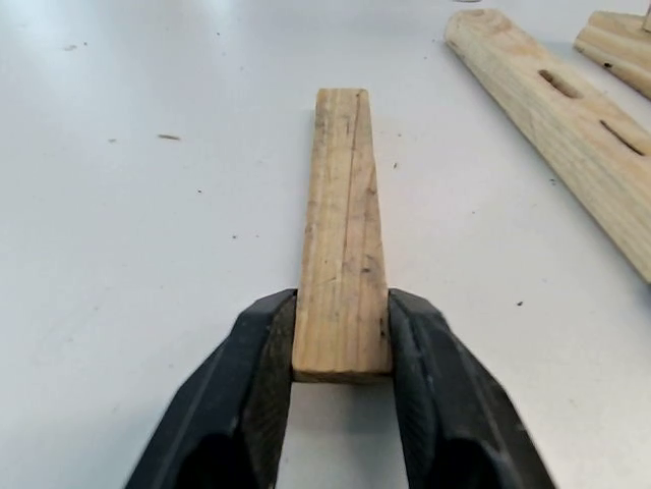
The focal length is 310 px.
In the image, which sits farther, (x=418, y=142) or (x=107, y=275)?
(x=418, y=142)

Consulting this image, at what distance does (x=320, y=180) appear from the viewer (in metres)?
0.121

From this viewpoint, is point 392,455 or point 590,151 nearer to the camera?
point 392,455

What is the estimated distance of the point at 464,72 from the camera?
0.201 metres

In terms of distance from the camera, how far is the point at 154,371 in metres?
0.087

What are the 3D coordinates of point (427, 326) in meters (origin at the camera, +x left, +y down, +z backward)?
(-0.021, 0.013, -0.071)

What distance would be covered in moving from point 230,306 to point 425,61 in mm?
202

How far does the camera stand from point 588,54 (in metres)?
0.226

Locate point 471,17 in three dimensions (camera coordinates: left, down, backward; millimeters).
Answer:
(-88, -161, -198)

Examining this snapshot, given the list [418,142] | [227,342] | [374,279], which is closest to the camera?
[227,342]

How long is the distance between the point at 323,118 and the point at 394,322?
0.338 feet

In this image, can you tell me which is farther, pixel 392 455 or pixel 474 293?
pixel 474 293

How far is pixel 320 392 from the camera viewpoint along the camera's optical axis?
84 mm

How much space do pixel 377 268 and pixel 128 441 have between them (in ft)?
0.267

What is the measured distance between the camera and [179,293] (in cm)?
10.1

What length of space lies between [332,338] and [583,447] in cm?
7.2

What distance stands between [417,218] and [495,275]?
36mm

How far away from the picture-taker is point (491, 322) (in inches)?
3.98

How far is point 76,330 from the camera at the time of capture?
0.092 metres

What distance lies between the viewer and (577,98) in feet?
0.499

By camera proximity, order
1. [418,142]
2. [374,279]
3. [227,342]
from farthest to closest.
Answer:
[418,142], [374,279], [227,342]

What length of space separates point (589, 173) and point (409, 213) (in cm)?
7.6

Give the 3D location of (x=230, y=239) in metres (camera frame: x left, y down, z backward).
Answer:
(0.039, -0.010, -0.114)
